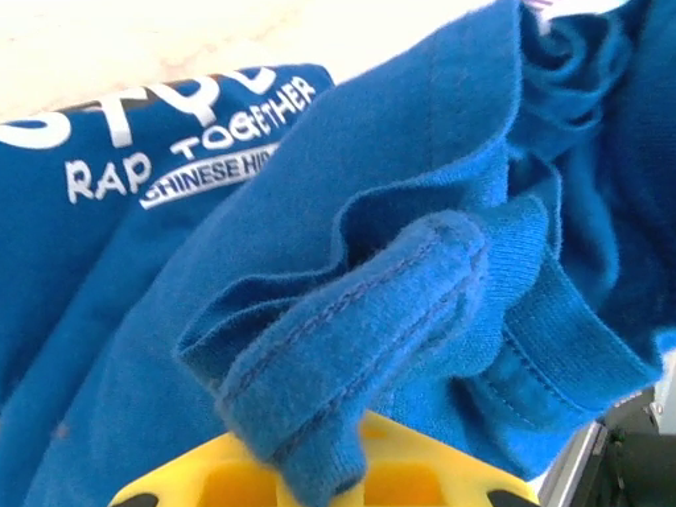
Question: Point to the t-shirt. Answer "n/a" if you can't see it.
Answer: (x=349, y=333)

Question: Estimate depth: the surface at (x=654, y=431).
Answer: Looks like 526 millimetres.

